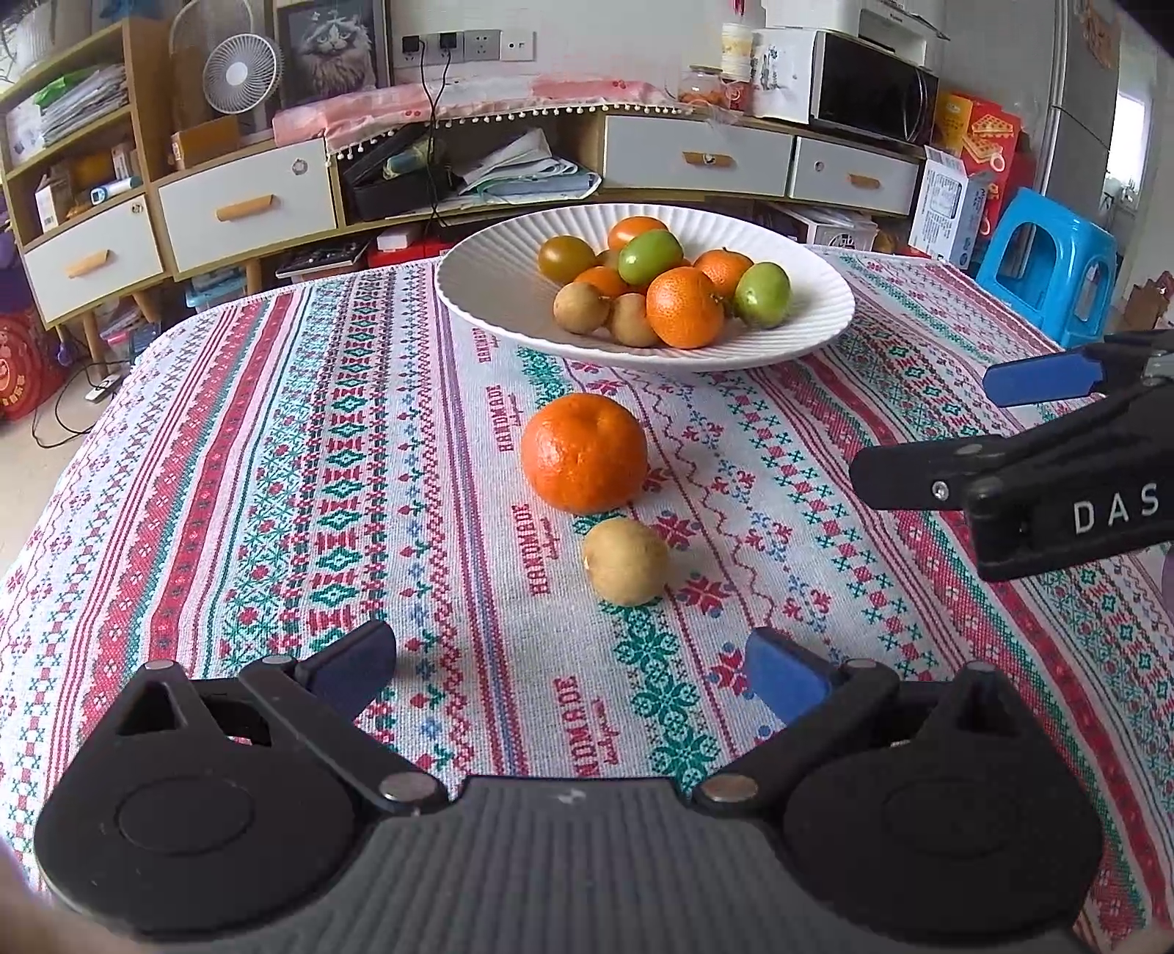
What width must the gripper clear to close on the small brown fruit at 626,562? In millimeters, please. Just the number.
25
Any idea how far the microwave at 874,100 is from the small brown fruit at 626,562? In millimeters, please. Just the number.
1447
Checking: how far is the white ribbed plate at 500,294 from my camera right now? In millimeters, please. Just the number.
259
